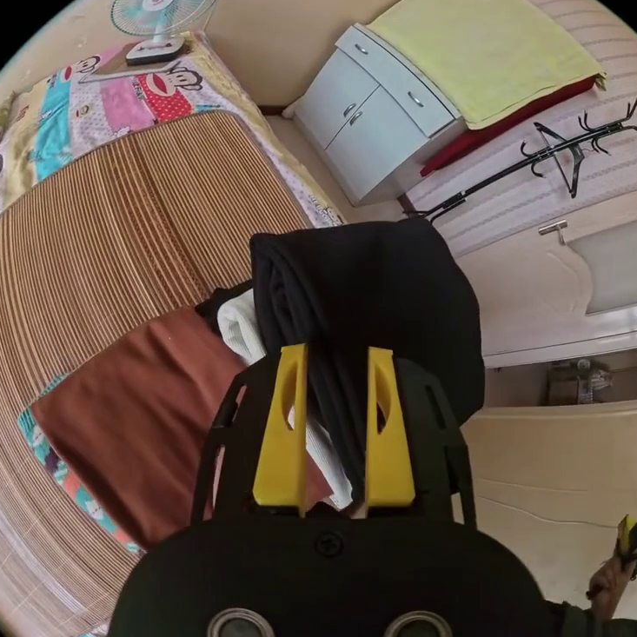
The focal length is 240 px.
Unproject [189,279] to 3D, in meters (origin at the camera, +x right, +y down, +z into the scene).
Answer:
(-0.226, -0.073, 0.401)

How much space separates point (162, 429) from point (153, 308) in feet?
0.68

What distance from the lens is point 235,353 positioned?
0.880 ft

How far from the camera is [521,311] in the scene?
138.2cm

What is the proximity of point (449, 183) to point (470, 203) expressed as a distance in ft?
0.67

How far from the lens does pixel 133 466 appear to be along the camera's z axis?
8.39 inches

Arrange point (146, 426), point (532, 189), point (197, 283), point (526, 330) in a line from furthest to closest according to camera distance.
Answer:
point (526, 330) → point (532, 189) → point (197, 283) → point (146, 426)

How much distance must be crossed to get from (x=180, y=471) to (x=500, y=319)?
2.04 meters

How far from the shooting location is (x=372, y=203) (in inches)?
66.88

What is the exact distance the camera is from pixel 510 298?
1420 mm

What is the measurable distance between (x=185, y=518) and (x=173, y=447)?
92 mm

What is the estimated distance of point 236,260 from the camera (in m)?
0.45

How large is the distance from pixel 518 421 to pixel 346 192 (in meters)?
1.69

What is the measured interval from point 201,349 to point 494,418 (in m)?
1.34

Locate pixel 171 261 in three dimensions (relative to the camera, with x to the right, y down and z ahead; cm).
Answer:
(-26.0, -10.7, 39.1)

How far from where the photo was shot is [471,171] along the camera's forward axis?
1261 mm

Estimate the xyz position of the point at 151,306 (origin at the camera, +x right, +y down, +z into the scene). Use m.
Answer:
(-0.281, -0.029, 0.364)

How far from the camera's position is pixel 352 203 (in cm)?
159.6

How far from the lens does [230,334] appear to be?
25.0 centimetres

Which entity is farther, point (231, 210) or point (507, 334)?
point (507, 334)

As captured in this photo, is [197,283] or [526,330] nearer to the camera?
[197,283]

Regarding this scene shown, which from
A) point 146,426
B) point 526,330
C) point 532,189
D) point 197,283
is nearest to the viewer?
point 146,426

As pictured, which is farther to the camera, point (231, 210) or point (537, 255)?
point (537, 255)
